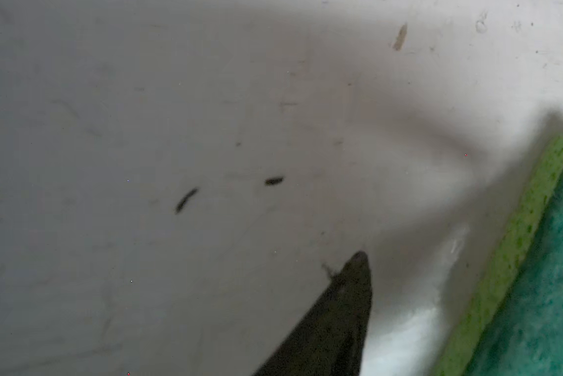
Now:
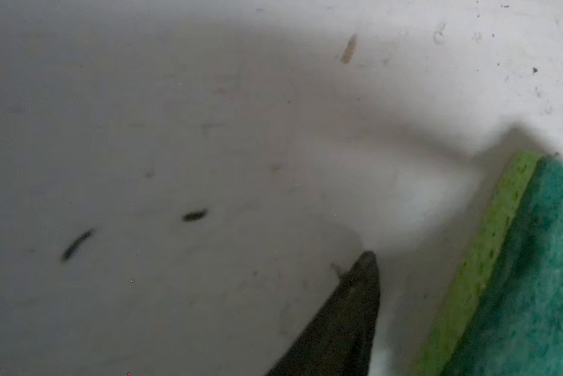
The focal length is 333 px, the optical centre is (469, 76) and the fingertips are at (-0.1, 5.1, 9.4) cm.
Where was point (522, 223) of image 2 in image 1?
[559, 202]
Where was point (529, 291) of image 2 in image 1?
out of view
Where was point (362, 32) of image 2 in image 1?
[411, 22]
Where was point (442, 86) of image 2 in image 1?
[484, 72]
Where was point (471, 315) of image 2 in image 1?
[510, 283]
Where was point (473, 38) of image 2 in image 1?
[513, 27]
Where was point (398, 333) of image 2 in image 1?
[445, 294]
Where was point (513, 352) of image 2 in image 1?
[549, 319]
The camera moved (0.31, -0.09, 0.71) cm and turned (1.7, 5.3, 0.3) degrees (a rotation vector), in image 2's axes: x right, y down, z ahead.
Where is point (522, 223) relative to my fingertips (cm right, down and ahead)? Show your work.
Same point in image 1: (559, 202)
Lens distortion: small, but non-square pixels can throw off triangulation
Depth ~ 10.5 cm
Right of the camera ~ 1.7 cm
Down from the camera ~ 4.3 cm
Offset = (right, down, depth) - fingertips = (1.7, 4.3, 10.5) - (-0.1, 5.1, 9.4) = (1.8, -0.8, 1.1) cm
Between the fingers? maybe
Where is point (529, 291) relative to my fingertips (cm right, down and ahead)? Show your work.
Same point in image 1: out of view, so can't triangulate
Depth ~ 10.6 cm
Right of the camera ~ 1.9 cm
Down from the camera ~ 6.4 cm
Offset = (right, down, depth) - fingertips = (1.9, 6.4, 10.6) - (-0.1, 5.1, 9.4) = (2.0, 1.3, 1.2) cm
Between the fingers? maybe
